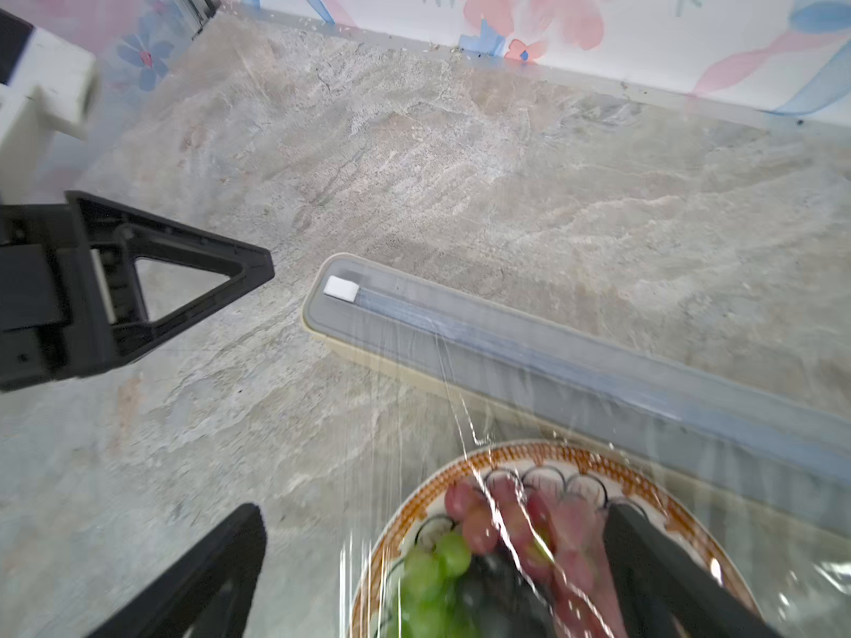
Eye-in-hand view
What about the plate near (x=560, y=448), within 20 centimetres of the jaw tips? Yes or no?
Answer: yes
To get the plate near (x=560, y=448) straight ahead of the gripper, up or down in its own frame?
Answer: down
